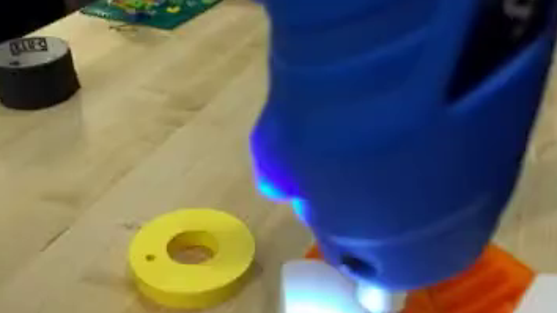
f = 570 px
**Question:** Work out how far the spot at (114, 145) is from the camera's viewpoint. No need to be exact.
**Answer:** 54 centimeters

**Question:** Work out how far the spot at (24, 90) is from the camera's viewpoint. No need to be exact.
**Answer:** 59 centimeters

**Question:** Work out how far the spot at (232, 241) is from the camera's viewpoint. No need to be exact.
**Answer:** 41 centimeters

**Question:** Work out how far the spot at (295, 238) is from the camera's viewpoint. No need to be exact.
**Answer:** 44 centimeters

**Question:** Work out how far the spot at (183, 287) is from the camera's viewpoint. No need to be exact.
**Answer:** 37 centimeters

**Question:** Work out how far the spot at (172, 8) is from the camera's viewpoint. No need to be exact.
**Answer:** 87 centimeters

